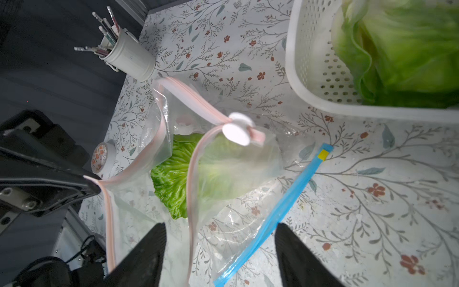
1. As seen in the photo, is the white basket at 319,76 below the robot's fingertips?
no
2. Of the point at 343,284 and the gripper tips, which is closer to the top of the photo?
the gripper tips
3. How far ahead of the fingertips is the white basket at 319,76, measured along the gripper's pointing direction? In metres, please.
0.221 metres
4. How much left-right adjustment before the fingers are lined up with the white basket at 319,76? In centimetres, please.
right: 15.8 centimetres
